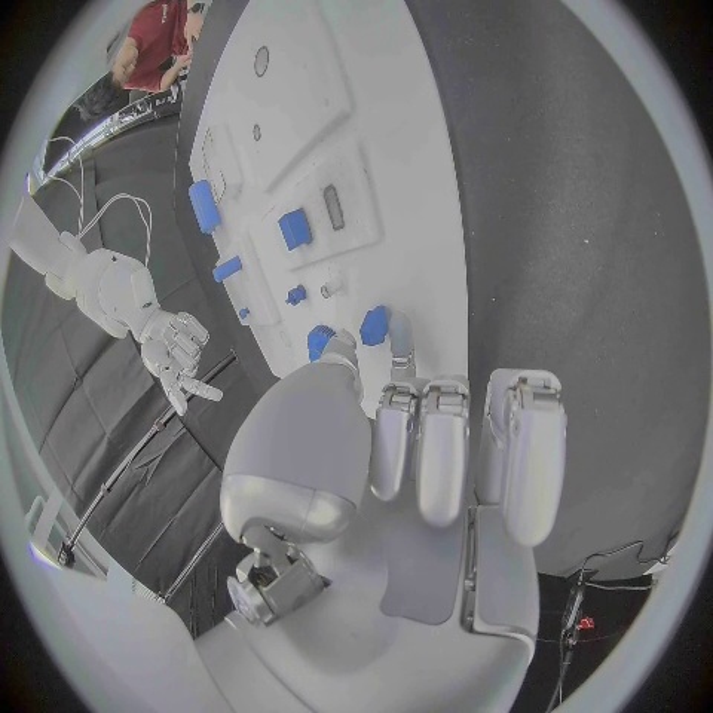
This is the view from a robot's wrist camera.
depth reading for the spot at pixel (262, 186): 0.15m
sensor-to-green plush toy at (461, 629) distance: Not in this picture
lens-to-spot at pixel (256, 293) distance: 0.25m
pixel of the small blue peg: (375, 324)
